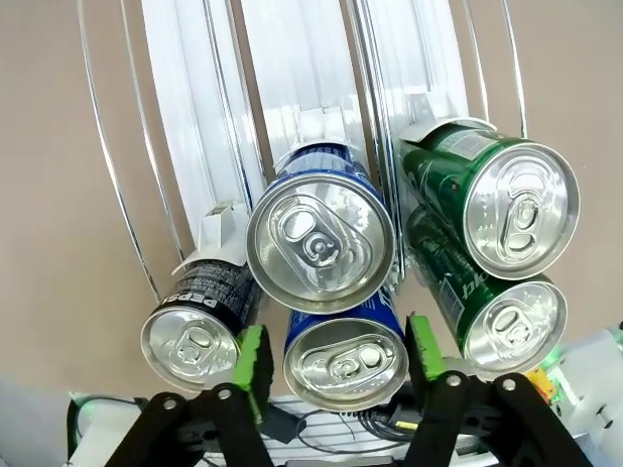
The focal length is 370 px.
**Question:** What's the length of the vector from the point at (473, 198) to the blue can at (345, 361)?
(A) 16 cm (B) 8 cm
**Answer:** B

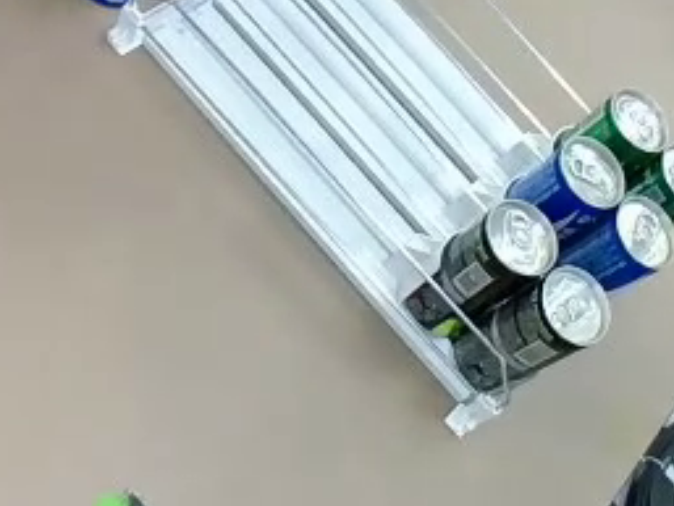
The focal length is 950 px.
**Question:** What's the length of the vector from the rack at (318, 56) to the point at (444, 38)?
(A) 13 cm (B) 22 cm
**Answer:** A

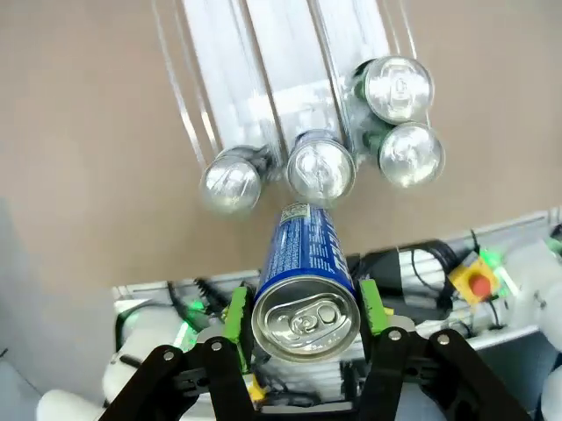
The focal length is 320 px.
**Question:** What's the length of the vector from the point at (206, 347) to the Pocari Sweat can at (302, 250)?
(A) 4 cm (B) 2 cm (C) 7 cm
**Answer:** C

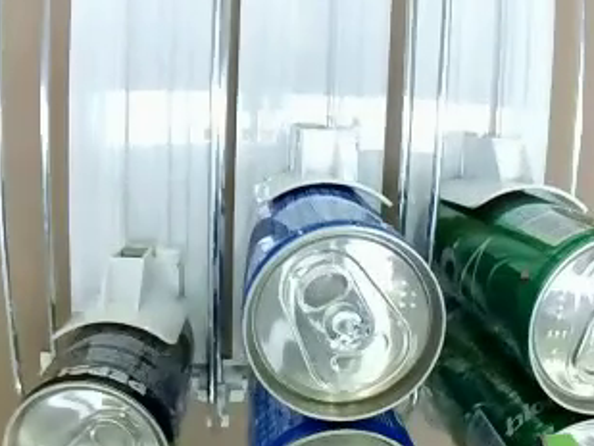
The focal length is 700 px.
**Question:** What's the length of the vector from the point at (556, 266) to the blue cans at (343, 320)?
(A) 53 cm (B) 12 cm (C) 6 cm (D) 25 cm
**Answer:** C

